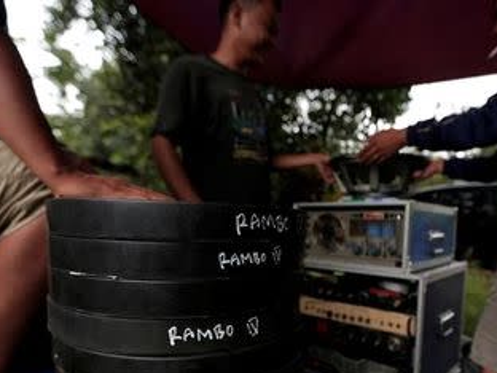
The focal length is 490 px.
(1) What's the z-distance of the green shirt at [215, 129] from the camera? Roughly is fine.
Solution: I'd say 172 cm.
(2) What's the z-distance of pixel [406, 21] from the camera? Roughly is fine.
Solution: I'd say 207 cm.
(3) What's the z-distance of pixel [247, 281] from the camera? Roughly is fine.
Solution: I'd say 79 cm.
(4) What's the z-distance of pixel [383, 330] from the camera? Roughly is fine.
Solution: I'd say 163 cm.
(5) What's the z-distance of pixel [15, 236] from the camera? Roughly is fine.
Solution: I'd say 95 cm.
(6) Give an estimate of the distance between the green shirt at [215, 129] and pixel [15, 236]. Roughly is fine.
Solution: Around 92 cm.
